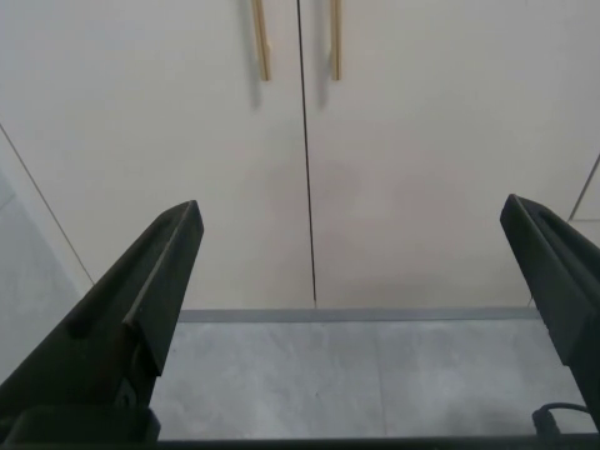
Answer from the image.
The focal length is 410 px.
how about point <540, 103>, is it farther than 1000 millimetres from the camera
Format: JSON
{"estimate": false}

does the double cabinet doors located at <306, 150> exceed 700 millimetres in distance from the camera
Format: JSON
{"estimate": false}

Estimate the camera's range to point <364, 304>. I need it in millimeters. Format: JSON
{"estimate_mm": 742}

What distance separates point <174, 69> from the camera (millimeters)? Format: JSON
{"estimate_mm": 473}

